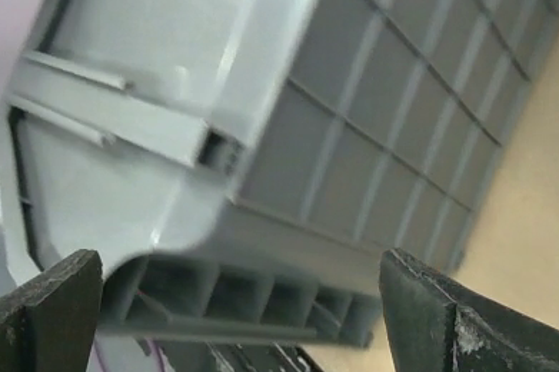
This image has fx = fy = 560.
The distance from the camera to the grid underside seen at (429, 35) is 290 millimeters.
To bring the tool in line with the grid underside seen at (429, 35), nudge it right.
